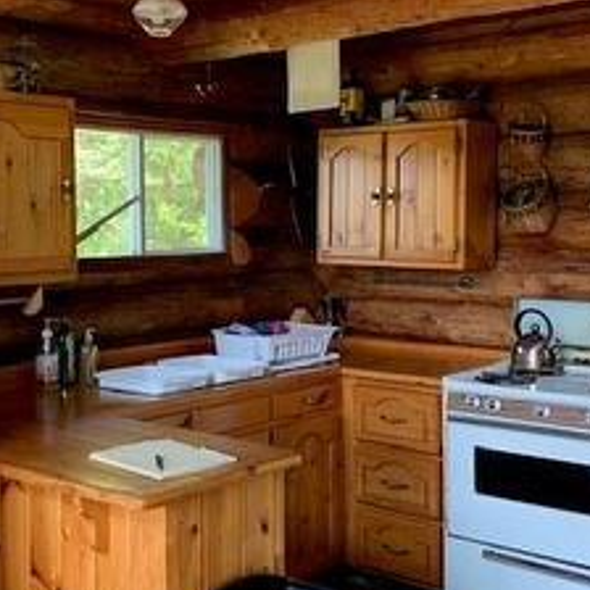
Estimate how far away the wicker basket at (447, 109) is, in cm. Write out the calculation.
Edge pixels: (406, 110), (480, 107)
Actual span ≈ 30.5 cm
Span in pixels = √((480 - 406)² + (110 - 107)²) = 74 px
Focal length ≈ 1000 px
Distance = focal length · actual span / span in pixels = 1000 · 30.5 / 74 = 412.2 cm
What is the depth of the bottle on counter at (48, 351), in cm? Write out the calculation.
Edge pixels: (47, 319), (47, 385)
Actual span ≈ 23.7 cm
Span in pixels = 385 - 319 = 66 px
Distance = focal length · actual span / span in pixels = 1000 · 23.7 / 66 = 359.1 cm
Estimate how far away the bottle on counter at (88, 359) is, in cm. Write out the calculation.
Edge pixels: (88, 326), (88, 385)
Actual span ≈ 21.9 cm
Span in pixels = 385 - 326 = 59 px
Distance = focal length · actual span / span in pixels = 1000 · 21.9 / 59 = 371.2 cm
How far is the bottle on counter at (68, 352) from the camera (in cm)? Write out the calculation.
Edge pixels: (64, 322), (67, 390)
Actual span ≈ 24.7 cm
Span in pixels = √((67 - 64)² + (390 - 322)²) = 68 px
Distance = focal length · actual span / span in pixels = 1000 · 24.7 / 68 = 363.2 cm
